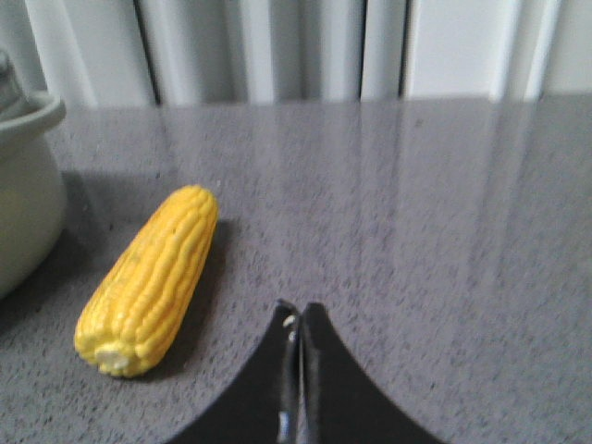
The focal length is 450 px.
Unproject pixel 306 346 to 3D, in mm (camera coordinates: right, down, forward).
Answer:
(1, 27, 93)

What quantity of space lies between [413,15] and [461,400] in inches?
20.27

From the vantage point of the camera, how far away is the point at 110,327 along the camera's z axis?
0.743 ft

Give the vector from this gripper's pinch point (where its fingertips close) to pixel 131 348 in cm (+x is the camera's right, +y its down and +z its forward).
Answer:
(-8.5, 3.6, 11.1)

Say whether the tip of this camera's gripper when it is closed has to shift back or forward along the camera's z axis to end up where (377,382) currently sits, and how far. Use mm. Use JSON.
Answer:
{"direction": "forward", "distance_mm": 124}

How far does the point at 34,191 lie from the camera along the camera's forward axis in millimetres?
295

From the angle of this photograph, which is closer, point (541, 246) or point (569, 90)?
point (541, 246)

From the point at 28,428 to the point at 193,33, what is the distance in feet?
1.745

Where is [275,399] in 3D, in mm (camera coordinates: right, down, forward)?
(-4, 30, 74)

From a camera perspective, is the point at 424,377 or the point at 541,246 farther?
the point at 541,246

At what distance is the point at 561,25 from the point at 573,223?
1.212ft

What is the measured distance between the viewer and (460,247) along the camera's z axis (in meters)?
0.339

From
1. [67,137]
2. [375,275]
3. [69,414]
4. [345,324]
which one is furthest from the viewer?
[67,137]

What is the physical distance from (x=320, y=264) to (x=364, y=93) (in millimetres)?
402

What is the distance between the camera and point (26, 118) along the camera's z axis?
0.252 metres

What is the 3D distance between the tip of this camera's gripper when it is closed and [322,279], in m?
0.196

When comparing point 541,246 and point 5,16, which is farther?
point 5,16

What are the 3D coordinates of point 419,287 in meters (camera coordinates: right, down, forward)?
(0.080, 0.050, 0.303)

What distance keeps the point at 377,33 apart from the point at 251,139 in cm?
23.6

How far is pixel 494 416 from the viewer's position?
8.74 inches

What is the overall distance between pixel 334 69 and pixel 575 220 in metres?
0.391

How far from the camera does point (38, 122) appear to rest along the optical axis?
25.6cm

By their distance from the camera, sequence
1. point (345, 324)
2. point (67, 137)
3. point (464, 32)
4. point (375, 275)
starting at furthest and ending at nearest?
point (464, 32)
point (67, 137)
point (375, 275)
point (345, 324)

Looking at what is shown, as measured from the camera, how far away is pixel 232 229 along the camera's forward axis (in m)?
0.370

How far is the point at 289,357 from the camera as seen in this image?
87 mm

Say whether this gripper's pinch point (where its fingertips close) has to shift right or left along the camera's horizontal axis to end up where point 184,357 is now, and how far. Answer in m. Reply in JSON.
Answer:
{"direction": "left", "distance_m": 0.066}

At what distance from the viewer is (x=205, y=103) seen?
67.6cm
